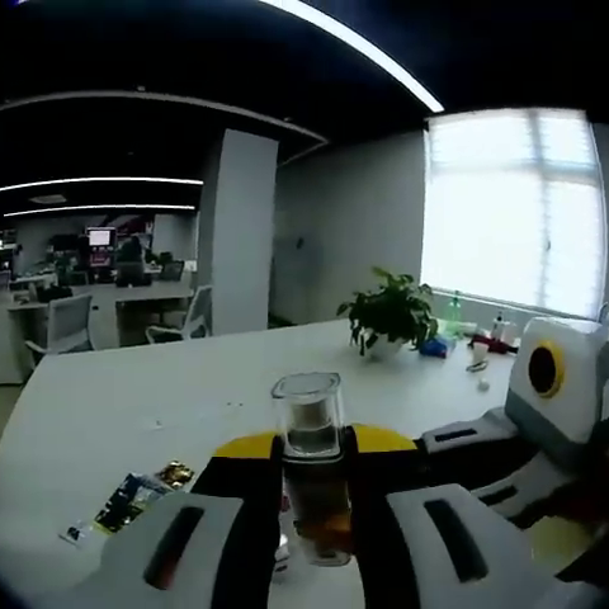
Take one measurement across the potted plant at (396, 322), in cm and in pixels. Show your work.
Real span ≈ 31.6 cm
Edge pixels: (363, 292), (421, 344)
Span in pixels = √((421 - 363)² + (344 - 292)²) = 78 px
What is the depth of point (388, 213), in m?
2.663
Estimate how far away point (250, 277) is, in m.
3.115
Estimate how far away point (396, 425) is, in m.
0.606
